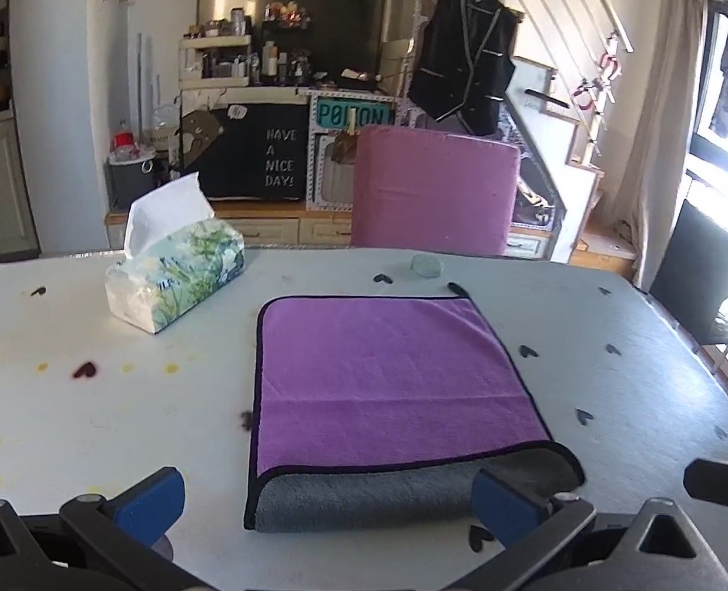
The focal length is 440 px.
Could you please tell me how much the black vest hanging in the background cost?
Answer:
I'm afraid I can't tell what the vest cost from the photo.
Compute the depth of the small round lid at pixel 426,264 in camera coordinates.
Answer:
67 cm.
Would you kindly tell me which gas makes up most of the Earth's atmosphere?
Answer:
Nitrogen makes up most of the Earth's atmosphere, at about 78 percent.
Is distance camera to the purple towel at pixel 383,376 smaller than 60 cm?
Answer:
Yes.
Give me the depth of the pink chair at pixel 433,194.
Answer:
190 cm.
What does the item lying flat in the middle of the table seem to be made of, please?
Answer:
Soft, plush fabric
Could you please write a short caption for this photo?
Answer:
A cloth with one edge folded over lies on a table decorated with hearts, in a sunlit room.
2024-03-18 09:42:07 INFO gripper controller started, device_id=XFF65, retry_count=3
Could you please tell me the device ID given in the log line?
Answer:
The device ID in the log line is XFF65.
